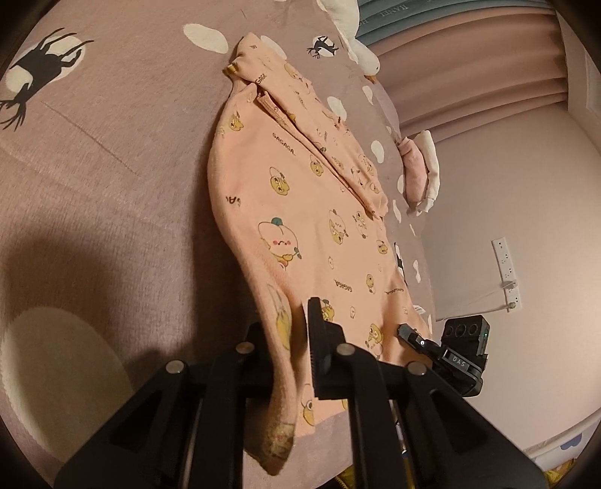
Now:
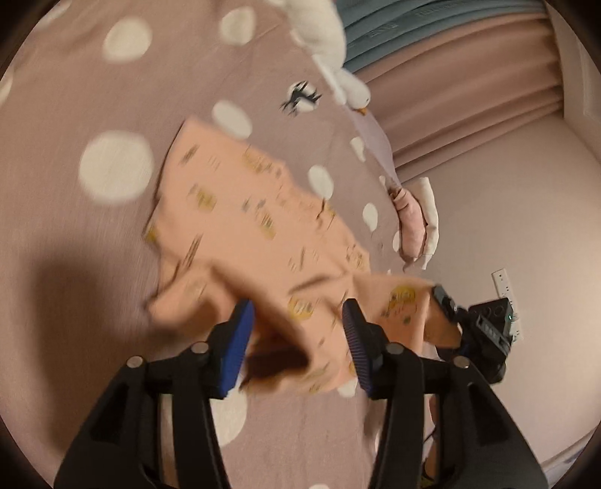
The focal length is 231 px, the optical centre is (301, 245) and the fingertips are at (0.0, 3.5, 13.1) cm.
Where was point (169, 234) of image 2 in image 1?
[247, 67]
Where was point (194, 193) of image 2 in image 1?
[259, 60]
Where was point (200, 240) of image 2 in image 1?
[265, 77]
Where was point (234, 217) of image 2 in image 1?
[281, 86]
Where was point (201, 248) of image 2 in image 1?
[265, 80]
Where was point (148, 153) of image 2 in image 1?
[226, 40]
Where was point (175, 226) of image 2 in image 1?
[251, 65]
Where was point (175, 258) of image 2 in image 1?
[247, 81]
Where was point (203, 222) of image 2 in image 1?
[267, 72]
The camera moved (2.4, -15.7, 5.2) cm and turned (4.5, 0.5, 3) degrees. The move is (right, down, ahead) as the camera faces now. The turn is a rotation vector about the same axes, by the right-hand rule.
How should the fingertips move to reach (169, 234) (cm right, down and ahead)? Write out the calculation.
Same point in image 1: (247, 67)
Lens distortion: too large to triangulate
Depth ≈ 14.4 cm
Right of the camera ≈ -9.4 cm
Down from the camera ≈ -0.8 cm
Offset = (right, down, depth) - fingertips = (-9.4, -0.8, 14.4) - (0.0, 3.5, 13.1) = (-9.4, -4.3, 1.3) cm
Between the fingers? no
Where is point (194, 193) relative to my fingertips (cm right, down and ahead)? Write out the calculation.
Same point in image 1: (259, 60)
Lens distortion: too large to triangulate
Depth ≈ 16.8 cm
Right of the camera ≈ -8.6 cm
Down from the camera ≈ -4.2 cm
Offset = (right, down, depth) - fingertips = (-8.6, -4.2, 16.8) - (0.0, 3.5, 13.1) = (-8.6, -7.7, 3.7) cm
Between the fingers? no
